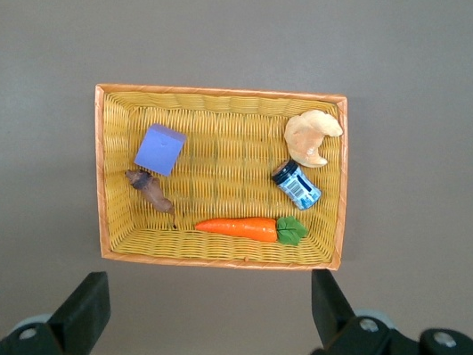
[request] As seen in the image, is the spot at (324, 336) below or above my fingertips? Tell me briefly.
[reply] The spot at (324, 336) appears below the fingertips in the image.
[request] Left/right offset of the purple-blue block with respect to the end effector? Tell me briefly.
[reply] About 10 cm left, I think.
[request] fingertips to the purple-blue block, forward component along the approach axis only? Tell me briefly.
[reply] 37 cm ahead.
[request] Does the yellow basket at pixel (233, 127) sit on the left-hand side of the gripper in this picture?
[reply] no
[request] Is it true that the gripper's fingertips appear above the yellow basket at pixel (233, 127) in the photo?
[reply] No.
